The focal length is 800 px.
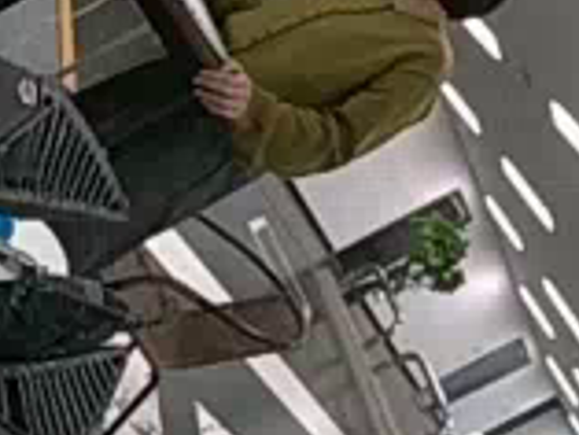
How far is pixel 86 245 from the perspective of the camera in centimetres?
159.6

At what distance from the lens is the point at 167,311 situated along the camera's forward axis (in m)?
2.16

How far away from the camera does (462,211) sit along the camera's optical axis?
8.37 meters

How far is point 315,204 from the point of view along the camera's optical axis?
8.61 m

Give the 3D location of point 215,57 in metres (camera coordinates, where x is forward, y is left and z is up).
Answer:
(1.425, 0.122, 0.274)

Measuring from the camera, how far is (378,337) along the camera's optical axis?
7984 mm

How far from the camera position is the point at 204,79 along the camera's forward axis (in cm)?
141.8

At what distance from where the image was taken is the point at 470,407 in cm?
800.7

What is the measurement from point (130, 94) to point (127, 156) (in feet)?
0.49

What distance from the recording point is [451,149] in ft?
27.77

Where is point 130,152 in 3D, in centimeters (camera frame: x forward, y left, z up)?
(161.2, 30.2, 12.2)

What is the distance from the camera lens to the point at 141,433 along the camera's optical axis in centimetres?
278.1

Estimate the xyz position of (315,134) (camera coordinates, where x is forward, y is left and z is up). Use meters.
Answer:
(1.593, -0.055, 0.160)
